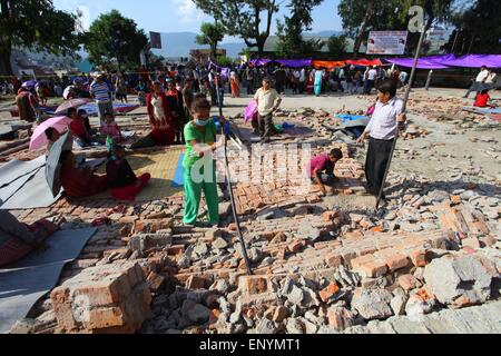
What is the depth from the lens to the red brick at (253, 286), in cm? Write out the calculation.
Edge pixels: (238, 285), (268, 285)
Actual span parallel to the image plane ~ 26.2 cm
Span in the image = 268 - 238 = 30 px
Focal length ~ 310 px
Distance = focal length * actual span / span in the image = 310 * 26.2 / 30 = 270.7 cm
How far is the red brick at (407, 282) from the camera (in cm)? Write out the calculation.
Edge pixels: (397, 283), (420, 283)
Actual span parallel to the image plane ~ 20.7 cm
Span in the image = 420 - 397 = 23 px
Distance = focal length * actual span / span in the image = 310 * 20.7 / 23 = 279.0 cm
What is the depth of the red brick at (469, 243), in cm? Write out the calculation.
Edge pixels: (461, 243), (479, 243)
Actual span parallel to the image plane ~ 19.4 cm
Span in the image = 479 - 461 = 18 px
Distance = focal length * actual span / span in the image = 310 * 19.4 / 18 = 334.1 cm
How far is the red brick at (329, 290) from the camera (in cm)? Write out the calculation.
Edge pixels: (320, 298), (338, 284)
Actual span parallel to the image plane ~ 20.0 cm
Span in the image = sqrt((338 - 320)**2 + (298 - 284)**2) = 23 px
Distance = focal length * actual span / span in the image = 310 * 20.0 / 23 = 269.6 cm
